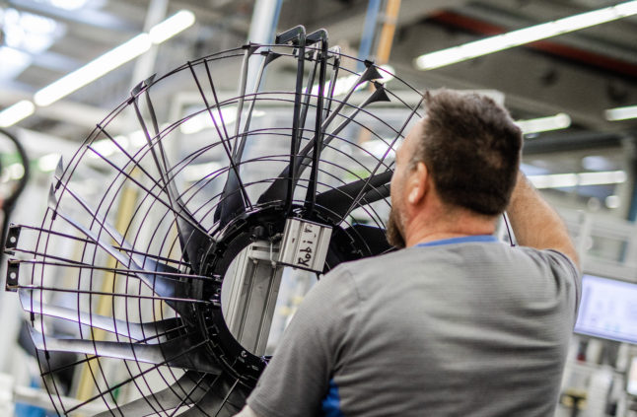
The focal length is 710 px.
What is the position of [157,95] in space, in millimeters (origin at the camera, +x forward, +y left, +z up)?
(8781, 1988, 1398)

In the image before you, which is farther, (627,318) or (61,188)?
(627,318)

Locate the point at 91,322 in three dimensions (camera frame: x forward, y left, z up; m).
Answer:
(1.15, 0.37, -0.18)

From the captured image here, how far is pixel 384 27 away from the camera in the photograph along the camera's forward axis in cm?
360

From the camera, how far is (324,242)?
1.18 meters

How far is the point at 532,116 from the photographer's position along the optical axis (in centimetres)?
889

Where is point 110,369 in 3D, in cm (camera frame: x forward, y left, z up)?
(437, 127, -99)

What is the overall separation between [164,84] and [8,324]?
12.5 ft

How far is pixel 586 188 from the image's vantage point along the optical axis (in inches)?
522

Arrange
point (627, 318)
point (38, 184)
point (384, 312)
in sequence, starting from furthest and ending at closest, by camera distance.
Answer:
point (38, 184), point (627, 318), point (384, 312)

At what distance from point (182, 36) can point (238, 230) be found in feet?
24.0

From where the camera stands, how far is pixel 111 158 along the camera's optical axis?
25.2 ft

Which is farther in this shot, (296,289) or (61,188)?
(296,289)

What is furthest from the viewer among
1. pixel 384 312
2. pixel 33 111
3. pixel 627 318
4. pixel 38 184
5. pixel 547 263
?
pixel 33 111

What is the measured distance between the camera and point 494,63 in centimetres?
753

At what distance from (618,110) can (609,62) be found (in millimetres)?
1100

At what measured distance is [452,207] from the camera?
1.02 m

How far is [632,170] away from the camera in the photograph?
10062mm

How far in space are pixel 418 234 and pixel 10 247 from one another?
2.05 ft

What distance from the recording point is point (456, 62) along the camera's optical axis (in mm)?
7676

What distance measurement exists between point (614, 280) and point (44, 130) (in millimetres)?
13161

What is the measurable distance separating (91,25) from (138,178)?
3.68m
